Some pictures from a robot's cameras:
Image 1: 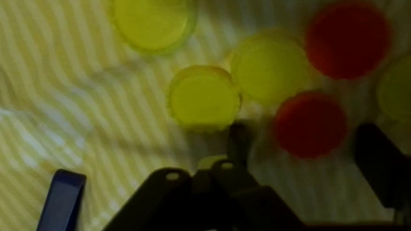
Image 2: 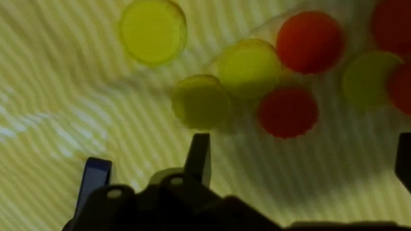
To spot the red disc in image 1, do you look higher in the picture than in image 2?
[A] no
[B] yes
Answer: [A] no
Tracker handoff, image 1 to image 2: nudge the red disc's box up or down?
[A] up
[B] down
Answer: [A] up
